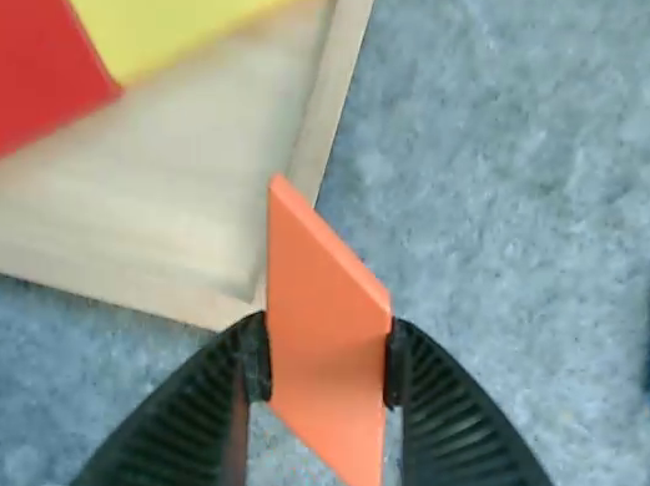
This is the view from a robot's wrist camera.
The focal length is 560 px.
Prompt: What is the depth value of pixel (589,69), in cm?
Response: Its depth is about 17 centimeters.

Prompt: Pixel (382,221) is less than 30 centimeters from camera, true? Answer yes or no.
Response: yes

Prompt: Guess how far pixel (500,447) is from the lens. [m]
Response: It's roughly 0.09 meters from the lens.

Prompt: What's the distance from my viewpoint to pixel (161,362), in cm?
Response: 17 centimeters.

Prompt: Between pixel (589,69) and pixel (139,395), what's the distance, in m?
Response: About 0.17 meters, straight-line.

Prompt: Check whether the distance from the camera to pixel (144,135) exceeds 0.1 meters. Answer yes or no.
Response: yes

